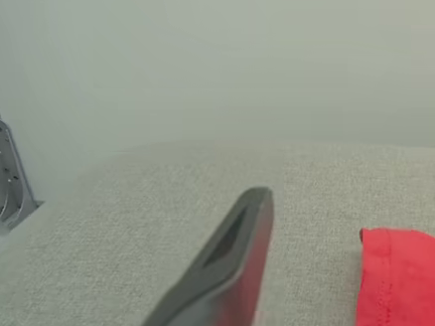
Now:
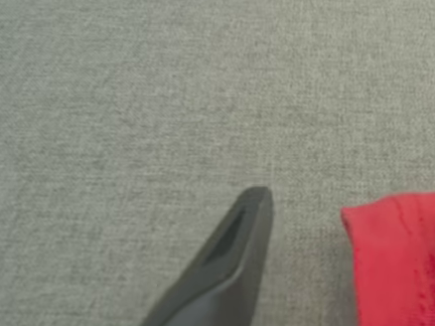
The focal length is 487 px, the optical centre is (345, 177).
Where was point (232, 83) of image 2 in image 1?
[316, 204]
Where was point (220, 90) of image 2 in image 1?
[311, 207]
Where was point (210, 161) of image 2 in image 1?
[308, 230]
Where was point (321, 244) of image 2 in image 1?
[353, 255]
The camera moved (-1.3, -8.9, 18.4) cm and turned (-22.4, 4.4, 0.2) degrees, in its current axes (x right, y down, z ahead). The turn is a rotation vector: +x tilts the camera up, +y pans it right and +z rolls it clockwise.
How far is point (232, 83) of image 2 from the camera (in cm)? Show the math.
Match in image 1: (316, 204)
Lens distortion: small
With the camera's turn undone = (316, 204) rotated by (22.4, -4.4, -0.2) degrees = (275, 7)
Shift in y = 7 - 83 = -76 px
Pixels from centre = 7 - 177 = -170 px
Depth = (focal length × move down - pixels from centre × move ahead) / shift = (487 × (-8.9) - (-170) × 18.4) / (-76) = (-4334.3 - (-3128)) / (-76) = -1206.3 / (-76) = 15.9 cm
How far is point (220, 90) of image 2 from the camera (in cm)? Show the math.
Match in image 1: (311, 207)
Lens distortion: small
With the camera's turn undone = (311, 207) rotated by (22.4, -4.4, -0.2) degrees = (269, 10)
Shift in y = 10 - 90 = -80 px
Pixels from centre = 10 - 177 = -167 px
Depth = (focal length × move down - pixels from centre × move ahead) / shift = (487 × (-8.9) - (-167) × 18.4) / (-80) = (-4334.3 - (-3072.8)) / (-80) = -1261.5 / (-80) = 15.8 cm
